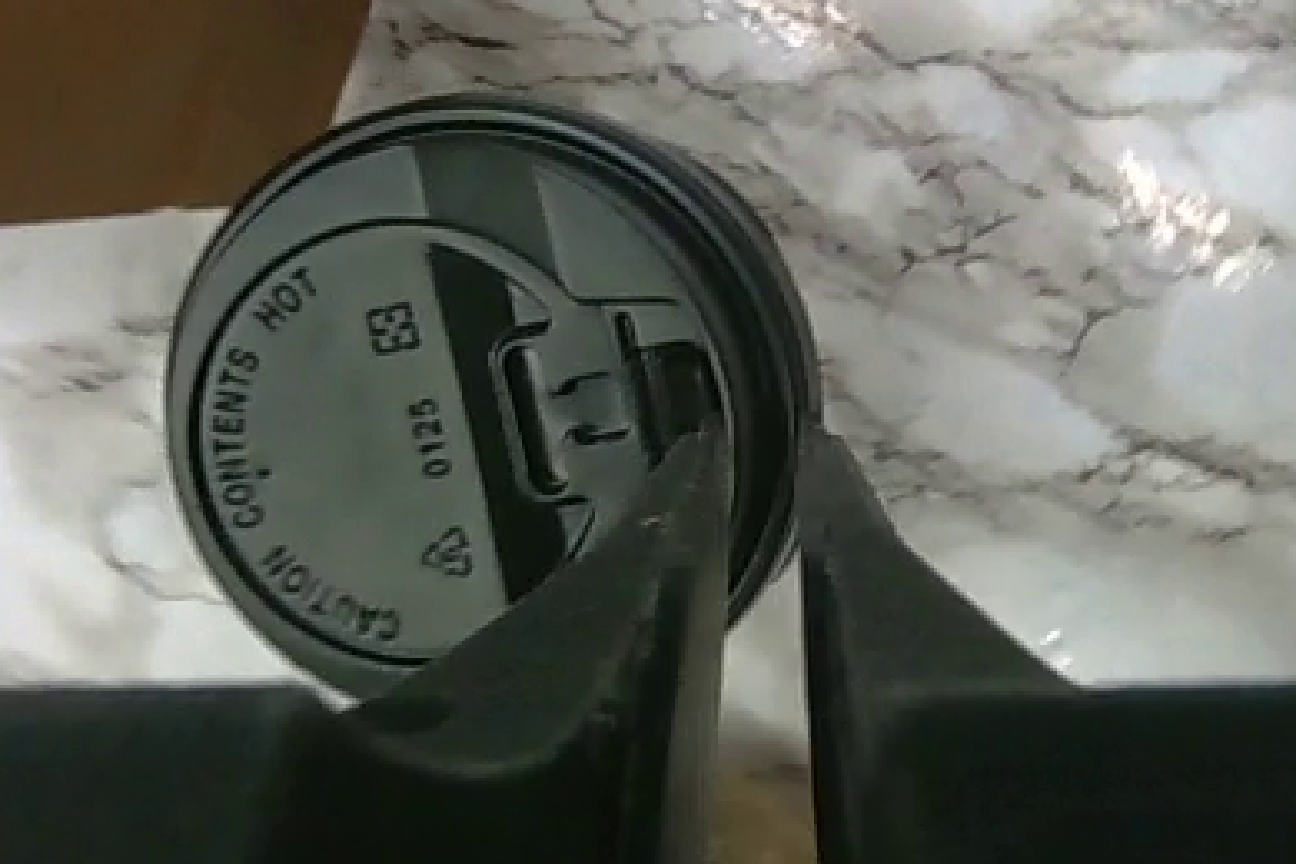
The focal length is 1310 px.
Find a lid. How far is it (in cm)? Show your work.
Pixel: (456, 327)
Edge pixels: (172, 446), (799, 308)
Span in the image = √((799 − 172)² + (446 − 308)²) = 642 px
True span ≈ 8.7 cm
Depth = focal length × true span / span in the image = 1310 × 8.7 / 642 = 17.8 cm
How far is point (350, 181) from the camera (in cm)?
16.8
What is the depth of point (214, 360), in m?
0.174
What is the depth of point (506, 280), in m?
0.167
